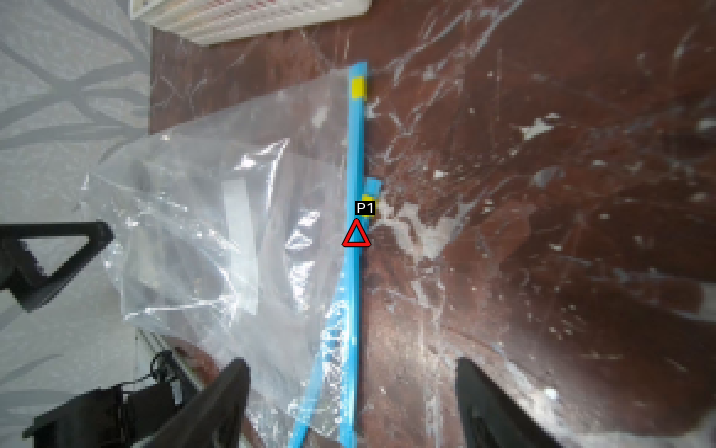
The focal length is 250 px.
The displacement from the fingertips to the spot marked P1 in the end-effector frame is 0.4 cm right, 0.1 cm up and 10.1 cm forward.
